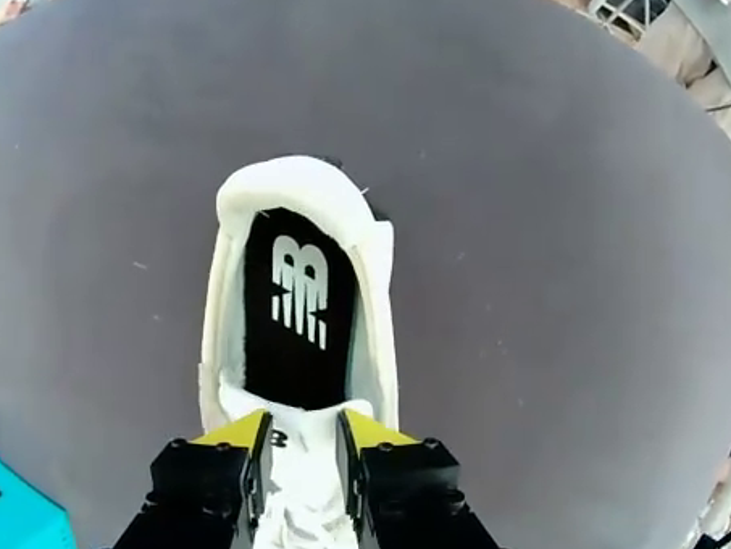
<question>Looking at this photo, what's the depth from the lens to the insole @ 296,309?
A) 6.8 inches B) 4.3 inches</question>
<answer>A) 6.8 inches</answer>
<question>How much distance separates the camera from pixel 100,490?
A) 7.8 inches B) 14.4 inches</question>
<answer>A) 7.8 inches</answer>
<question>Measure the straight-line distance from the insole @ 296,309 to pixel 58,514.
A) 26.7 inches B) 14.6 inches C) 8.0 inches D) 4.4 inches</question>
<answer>B) 14.6 inches</answer>
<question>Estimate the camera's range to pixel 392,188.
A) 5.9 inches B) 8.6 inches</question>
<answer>B) 8.6 inches</answer>
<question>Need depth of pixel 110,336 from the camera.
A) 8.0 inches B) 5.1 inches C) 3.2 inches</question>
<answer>A) 8.0 inches</answer>
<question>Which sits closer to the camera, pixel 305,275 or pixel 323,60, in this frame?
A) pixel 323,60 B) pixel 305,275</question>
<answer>B) pixel 305,275</answer>
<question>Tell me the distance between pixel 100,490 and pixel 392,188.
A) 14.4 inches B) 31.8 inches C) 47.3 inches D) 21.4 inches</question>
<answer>A) 14.4 inches</answer>
